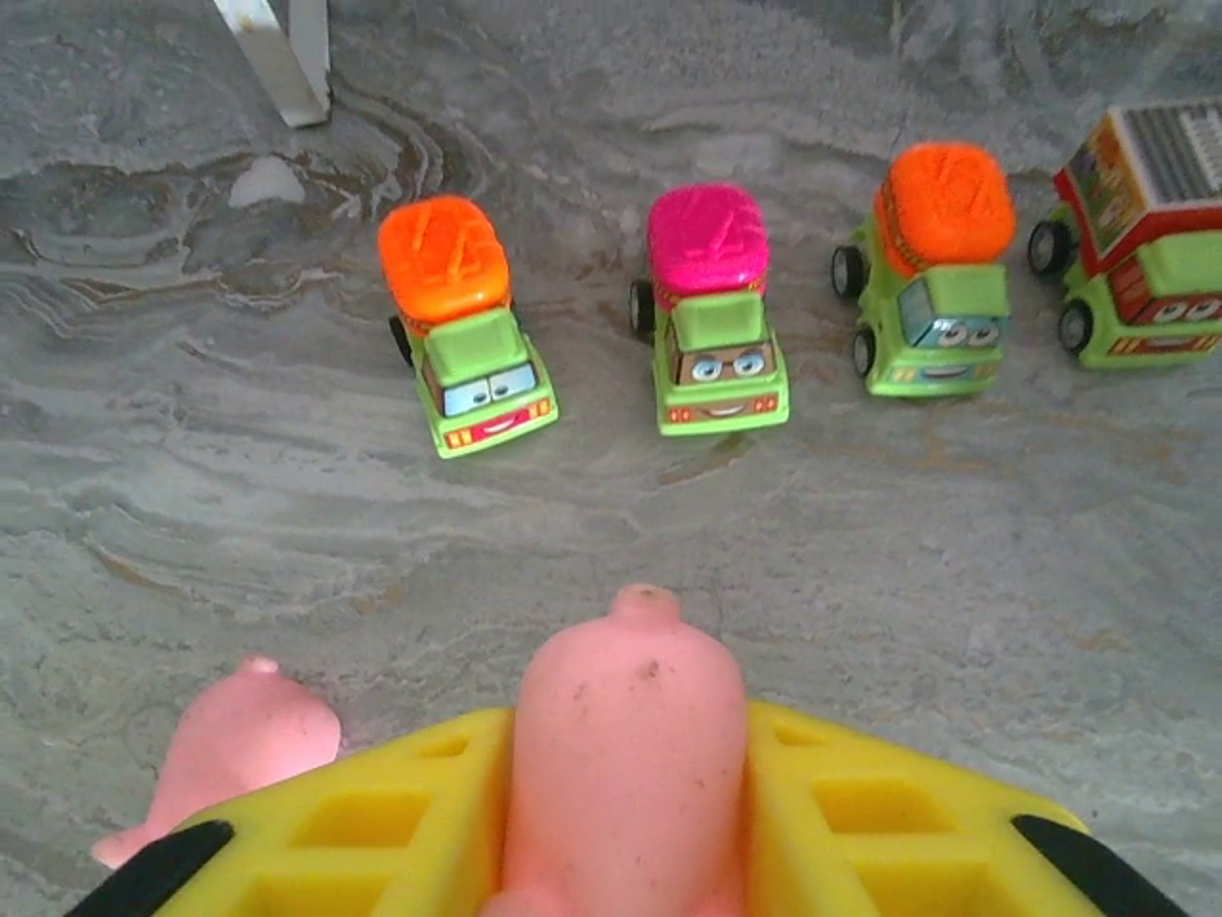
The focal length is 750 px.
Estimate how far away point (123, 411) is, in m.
0.187
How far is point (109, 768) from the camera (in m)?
0.156
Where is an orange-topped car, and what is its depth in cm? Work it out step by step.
Pixel: (482, 373)
Opposite edges: (416, 203), (502, 442)
Apparent size = sqrt((502 - 416)^2 + (442 - 203)^2) = 254 px
True size: about 5.5 cm
Distance = focal length * true size / apparent size = 750 * 5.5 / 254 = 16.2 cm
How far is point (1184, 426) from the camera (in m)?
0.173
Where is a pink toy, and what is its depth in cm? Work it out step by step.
Pixel: (631, 725)
Opposite edges: (514, 750), (745, 753)
Apparent size = sqrt((745 - 514)^2 + (753 - 750)^2) = 231 px
True size: about 2.4 cm
Distance = focal length * true size / apparent size = 750 * 2.4 / 231 = 7.8 cm
